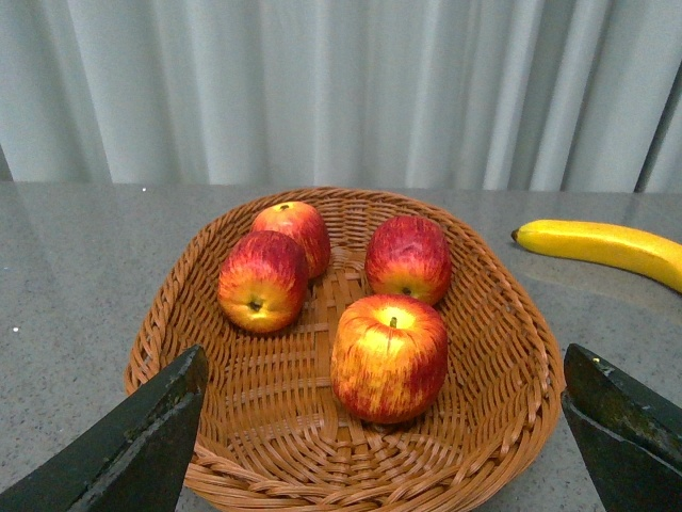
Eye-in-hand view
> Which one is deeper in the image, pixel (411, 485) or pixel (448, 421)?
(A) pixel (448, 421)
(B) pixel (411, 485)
A
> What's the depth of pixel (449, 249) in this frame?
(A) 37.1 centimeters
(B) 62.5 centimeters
A
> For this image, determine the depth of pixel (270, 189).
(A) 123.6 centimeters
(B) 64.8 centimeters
B
